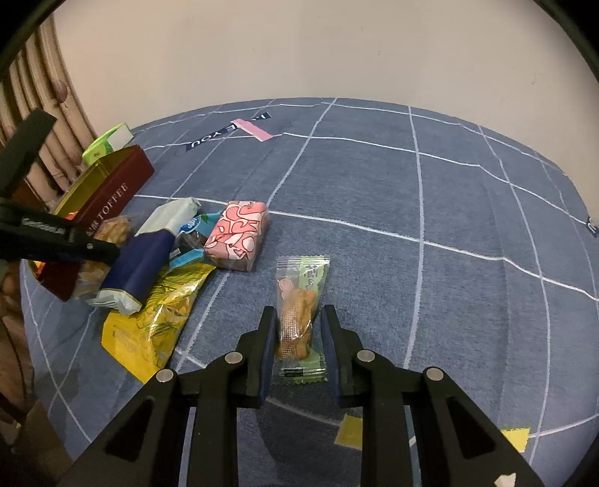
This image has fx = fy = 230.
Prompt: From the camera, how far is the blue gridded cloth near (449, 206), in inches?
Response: ~6.4in

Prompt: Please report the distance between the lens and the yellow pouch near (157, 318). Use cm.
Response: ~12.2cm

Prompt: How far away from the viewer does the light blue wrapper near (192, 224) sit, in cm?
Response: ~15.2cm

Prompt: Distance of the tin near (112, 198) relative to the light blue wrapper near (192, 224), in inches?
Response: ~7.4in

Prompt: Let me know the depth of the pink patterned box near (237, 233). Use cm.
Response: ~14.5cm

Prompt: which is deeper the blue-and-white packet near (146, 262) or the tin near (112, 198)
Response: The tin

